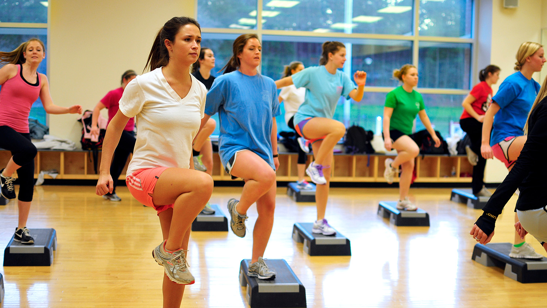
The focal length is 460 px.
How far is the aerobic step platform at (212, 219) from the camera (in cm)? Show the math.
Opposite edges: (191, 224), (227, 223)
Real size: about 33.9 cm
Apparent size = sqrt((227 - 191)^2 + (224 - 223)^2) = 36 px
Distance from the camera = focal length * real size / apparent size = 460 * 33.9 / 36 = 433.2 cm
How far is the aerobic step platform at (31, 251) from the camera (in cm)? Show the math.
Opposite edges: (5, 248), (56, 247)
Real size: about 34.9 cm
Apparent size = sqrt((56 - 5)^2 + (248 - 247)^2) = 51 px
Distance from the camera = focal length * real size / apparent size = 460 * 34.9 / 51 = 314.8 cm
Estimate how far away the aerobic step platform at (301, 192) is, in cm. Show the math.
Opposite edges: (286, 192), (315, 192)
Real size: about 37.7 cm
Apparent size = 315 - 286 = 29 px
Distance from the camera = focal length * real size / apparent size = 460 * 37.7 / 29 = 598.0 cm
